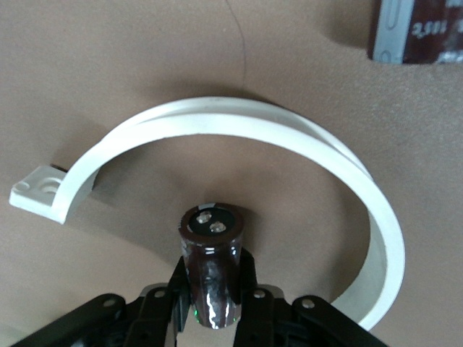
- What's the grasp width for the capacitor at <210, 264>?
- 26 mm
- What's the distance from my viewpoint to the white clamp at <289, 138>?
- 93 mm
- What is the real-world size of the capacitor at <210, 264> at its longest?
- 64 mm
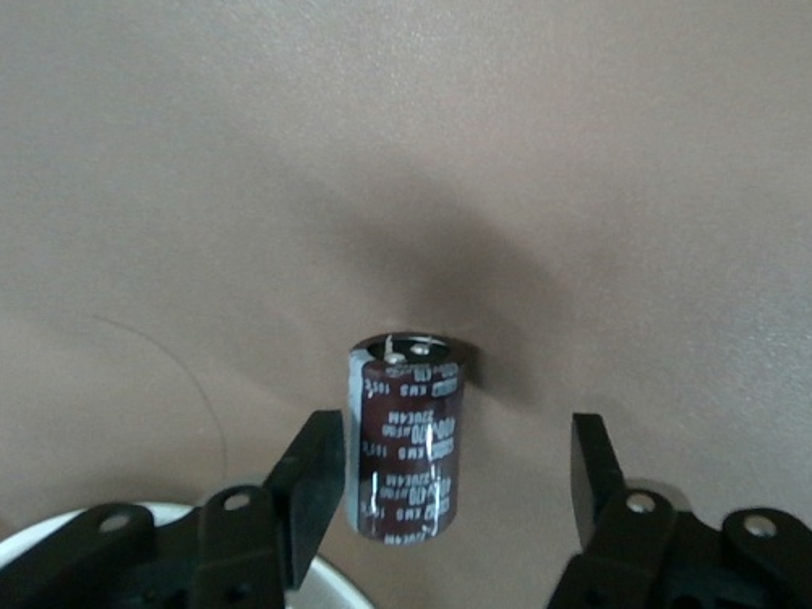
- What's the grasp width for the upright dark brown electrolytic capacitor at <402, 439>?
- 28 mm
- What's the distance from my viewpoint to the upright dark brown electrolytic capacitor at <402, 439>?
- 150 mm
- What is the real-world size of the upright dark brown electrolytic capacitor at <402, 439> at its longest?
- 53 mm
